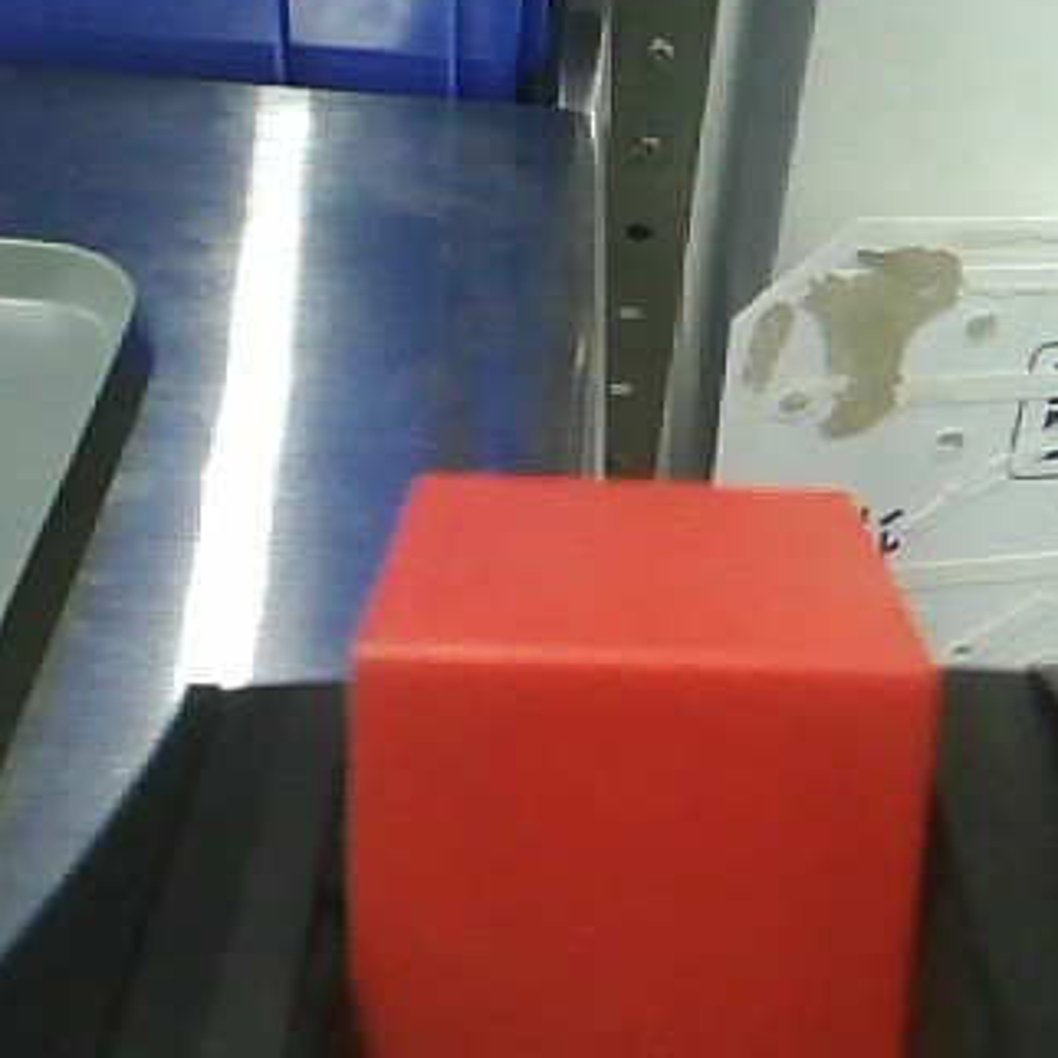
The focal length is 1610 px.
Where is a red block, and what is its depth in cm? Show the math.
Position in the image: (645, 698)
Edges: (348, 816), (923, 836)
Size in the image = sqrt((923 - 348)^2 + (836 - 816)^2) = 575 px
True size ≈ 3.2 cm
Distance from the camera = focal length * true size / size in the image = 1610 * 3.2 / 575 = 9.0 cm
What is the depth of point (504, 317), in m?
0.48
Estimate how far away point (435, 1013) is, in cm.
9.1
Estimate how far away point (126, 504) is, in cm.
40.5
